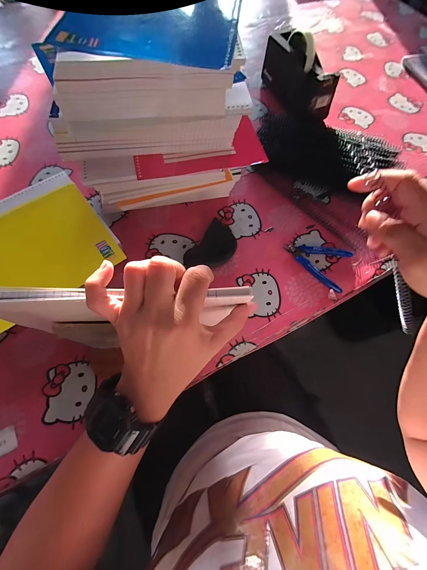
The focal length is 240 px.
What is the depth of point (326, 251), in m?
0.422
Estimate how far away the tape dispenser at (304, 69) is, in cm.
55.5
